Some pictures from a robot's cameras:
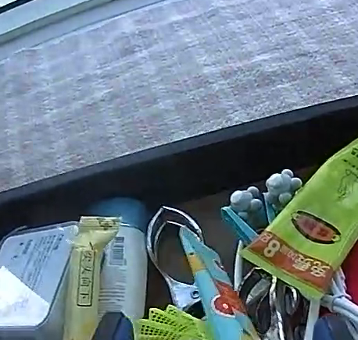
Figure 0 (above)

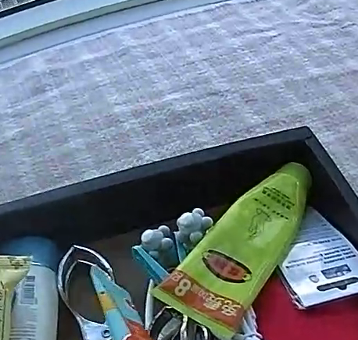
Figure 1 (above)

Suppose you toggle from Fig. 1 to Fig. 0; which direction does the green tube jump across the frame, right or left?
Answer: Right
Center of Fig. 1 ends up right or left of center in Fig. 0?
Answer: Right
